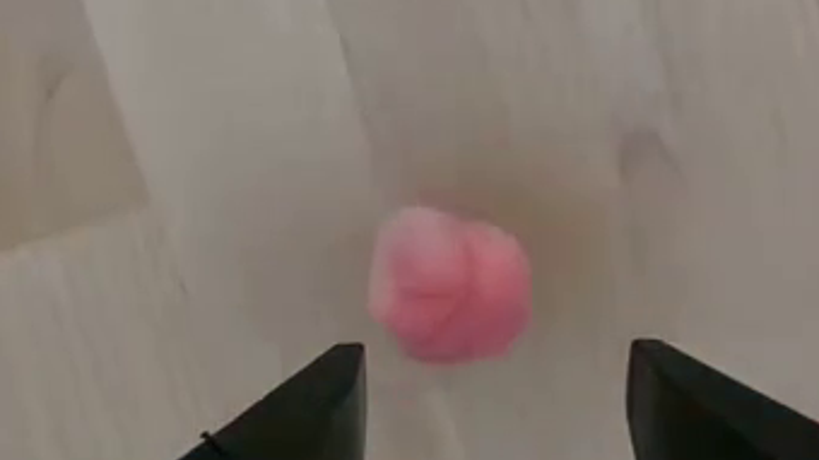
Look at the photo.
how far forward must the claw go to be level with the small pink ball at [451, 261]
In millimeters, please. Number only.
33
